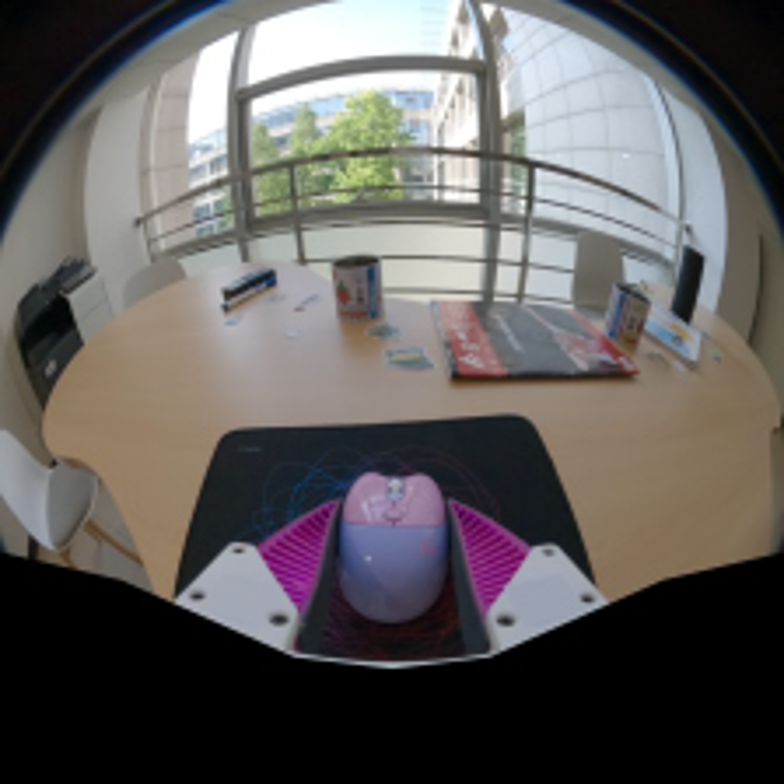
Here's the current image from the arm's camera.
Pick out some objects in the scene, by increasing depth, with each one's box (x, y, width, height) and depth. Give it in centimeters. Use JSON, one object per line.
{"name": "black mouse pad", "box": [175, 416, 417, 246], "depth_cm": 22.6}
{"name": "printed cylindrical tin", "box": [606, 284, 45, 59], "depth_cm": 35.3}
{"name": "small paper card", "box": [385, 346, 49, 25], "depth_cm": 35.8}
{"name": "red and black magazine", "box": [430, 301, 207, 77], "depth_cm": 38.4}
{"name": "printed cylindrical tin", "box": [332, 256, 50, 66], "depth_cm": 40.7}
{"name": "small paper card", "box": [364, 322, 35, 18], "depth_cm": 41.4}
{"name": "white chair", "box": [122, 259, 64, 49], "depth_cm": 100.6}
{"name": "white chair", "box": [570, 231, 53, 81], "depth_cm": 109.0}

